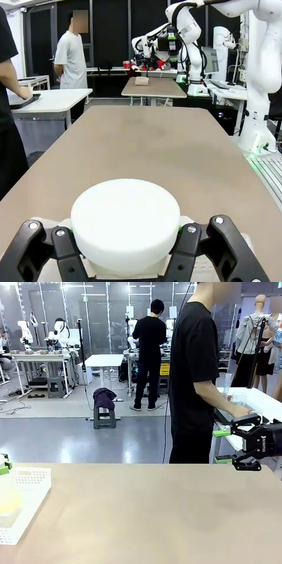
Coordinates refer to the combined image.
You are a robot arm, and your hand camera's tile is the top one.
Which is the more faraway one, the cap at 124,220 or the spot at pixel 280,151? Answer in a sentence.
The farther one is the spot at pixel 280,151.

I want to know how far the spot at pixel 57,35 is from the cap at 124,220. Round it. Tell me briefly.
5.3 m or so.

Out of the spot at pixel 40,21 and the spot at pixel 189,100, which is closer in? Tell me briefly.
The spot at pixel 189,100.

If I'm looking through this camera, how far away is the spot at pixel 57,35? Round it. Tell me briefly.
4.3 m, roughly.

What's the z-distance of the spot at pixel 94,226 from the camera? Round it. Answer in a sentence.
It's about 0.1 m away.

